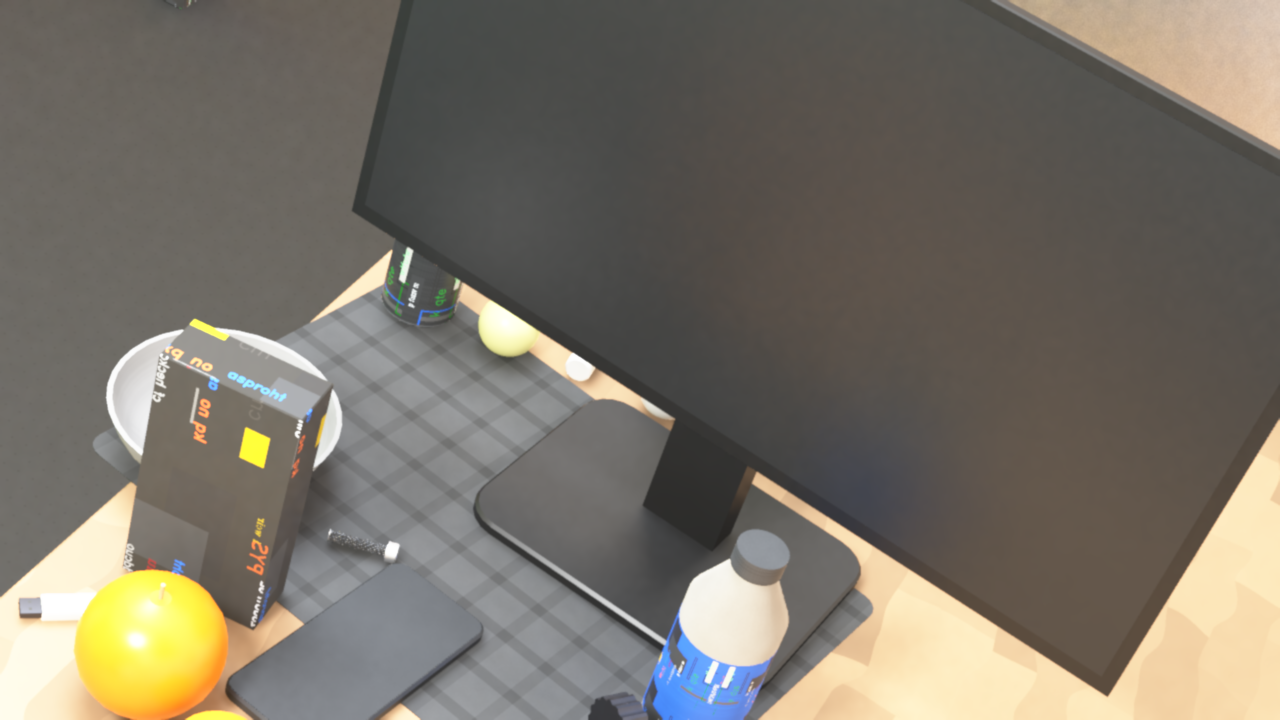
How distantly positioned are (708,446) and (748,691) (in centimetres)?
18.6

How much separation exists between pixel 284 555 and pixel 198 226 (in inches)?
73.52

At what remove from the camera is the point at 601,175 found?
127.4 cm

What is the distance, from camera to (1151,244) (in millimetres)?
1102

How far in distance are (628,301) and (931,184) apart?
0.751ft

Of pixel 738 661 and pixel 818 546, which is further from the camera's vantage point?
pixel 818 546

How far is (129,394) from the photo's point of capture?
4.300 feet

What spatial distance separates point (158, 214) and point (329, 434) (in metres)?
1.781

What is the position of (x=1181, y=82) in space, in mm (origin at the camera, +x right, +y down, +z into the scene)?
(401, -205, 1590)

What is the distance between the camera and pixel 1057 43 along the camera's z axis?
1.082 m

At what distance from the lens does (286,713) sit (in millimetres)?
1181

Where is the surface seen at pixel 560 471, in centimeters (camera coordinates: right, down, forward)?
(-5.1, 7.2, 139.0)

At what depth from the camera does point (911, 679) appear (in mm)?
1347

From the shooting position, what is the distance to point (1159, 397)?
1.138m

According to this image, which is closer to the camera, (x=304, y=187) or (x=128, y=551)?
(x=128, y=551)

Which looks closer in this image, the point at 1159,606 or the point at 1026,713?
the point at 1159,606

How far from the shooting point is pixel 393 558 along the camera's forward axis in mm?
1293
